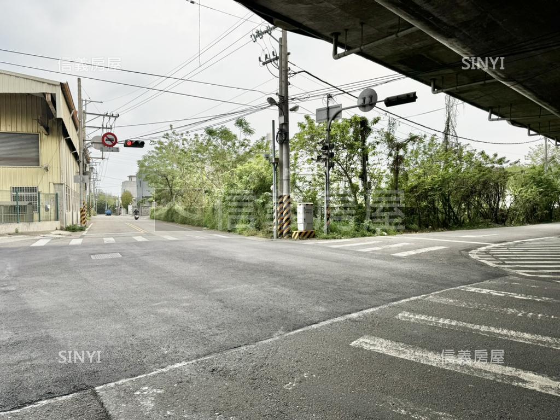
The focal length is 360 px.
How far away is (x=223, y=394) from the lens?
2746mm

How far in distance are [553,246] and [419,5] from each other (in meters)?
10.7

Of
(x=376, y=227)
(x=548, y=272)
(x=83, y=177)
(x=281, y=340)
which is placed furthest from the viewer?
(x=83, y=177)

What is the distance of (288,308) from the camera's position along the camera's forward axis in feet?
16.6

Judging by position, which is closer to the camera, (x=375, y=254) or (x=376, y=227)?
(x=375, y=254)

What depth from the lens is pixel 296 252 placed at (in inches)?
452

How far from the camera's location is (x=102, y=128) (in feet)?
115

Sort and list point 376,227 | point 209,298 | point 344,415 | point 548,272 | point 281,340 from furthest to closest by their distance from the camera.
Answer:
point 376,227 > point 548,272 > point 209,298 > point 281,340 > point 344,415

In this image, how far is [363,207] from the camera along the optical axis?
2039cm

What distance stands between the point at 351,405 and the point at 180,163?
37.2m

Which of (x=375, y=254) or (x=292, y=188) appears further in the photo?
(x=292, y=188)

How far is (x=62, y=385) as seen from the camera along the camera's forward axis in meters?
2.91

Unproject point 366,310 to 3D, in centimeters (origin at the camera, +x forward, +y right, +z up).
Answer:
(495, 120, -140)

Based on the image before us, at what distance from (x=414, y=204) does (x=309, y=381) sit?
66.5 feet

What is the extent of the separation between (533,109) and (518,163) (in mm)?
27101

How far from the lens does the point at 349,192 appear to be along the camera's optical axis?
2045cm

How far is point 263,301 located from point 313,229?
1285 cm

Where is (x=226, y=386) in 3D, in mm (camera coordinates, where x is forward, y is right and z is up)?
(2873, -433, -1419)

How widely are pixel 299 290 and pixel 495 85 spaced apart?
1191cm

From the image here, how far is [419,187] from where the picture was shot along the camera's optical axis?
21266 mm

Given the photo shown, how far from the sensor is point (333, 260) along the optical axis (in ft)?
31.4

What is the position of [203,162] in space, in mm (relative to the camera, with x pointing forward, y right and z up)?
(32469, -6986, 4351)

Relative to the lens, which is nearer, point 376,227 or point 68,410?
point 68,410
